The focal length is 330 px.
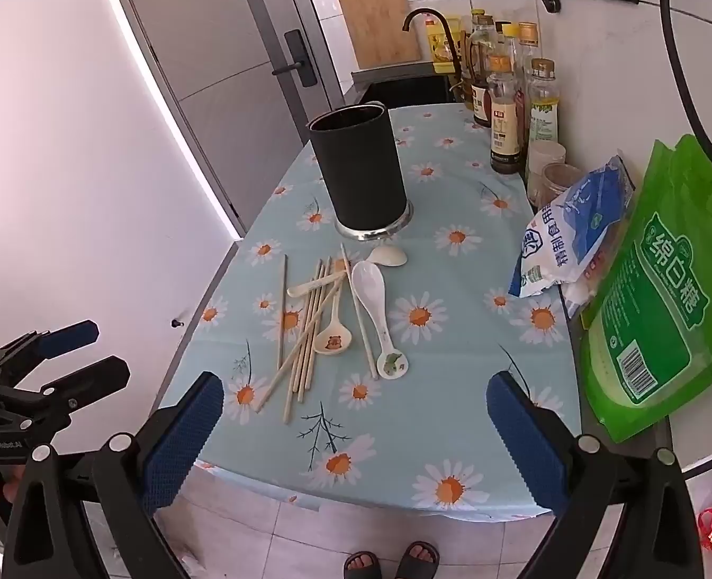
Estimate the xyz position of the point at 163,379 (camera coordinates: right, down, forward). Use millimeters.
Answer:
(-1038, 489, 1488)

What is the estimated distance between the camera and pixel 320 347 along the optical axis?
0.348m

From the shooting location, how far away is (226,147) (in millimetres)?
1541

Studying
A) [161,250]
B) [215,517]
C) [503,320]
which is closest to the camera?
[503,320]

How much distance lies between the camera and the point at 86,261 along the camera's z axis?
3.471ft

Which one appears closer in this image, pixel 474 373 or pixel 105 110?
pixel 474 373

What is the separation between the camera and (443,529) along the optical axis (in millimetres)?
841

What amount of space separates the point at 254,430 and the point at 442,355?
20.8cm

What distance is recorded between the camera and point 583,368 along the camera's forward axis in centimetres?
25.0

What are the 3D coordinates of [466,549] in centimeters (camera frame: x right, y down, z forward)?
(36.7, 85.4, 76.9)

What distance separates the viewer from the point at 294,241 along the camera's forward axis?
497mm

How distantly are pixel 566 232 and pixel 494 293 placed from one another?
0.109 metres

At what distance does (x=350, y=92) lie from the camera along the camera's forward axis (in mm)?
1068

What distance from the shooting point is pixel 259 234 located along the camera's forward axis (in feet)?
1.765

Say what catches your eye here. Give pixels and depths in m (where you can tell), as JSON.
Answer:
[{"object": "daisy tablecloth", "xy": [462, 411], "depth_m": 0.268}, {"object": "blue-white salt bag", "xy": [573, 237], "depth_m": 0.281}, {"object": "green sugar bag", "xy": [674, 295]}, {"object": "black cylindrical utensil holder", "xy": [361, 168], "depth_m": 0.381}]

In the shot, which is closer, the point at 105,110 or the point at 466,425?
the point at 466,425

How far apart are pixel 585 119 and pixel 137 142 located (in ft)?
5.801

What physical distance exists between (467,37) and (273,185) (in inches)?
53.80
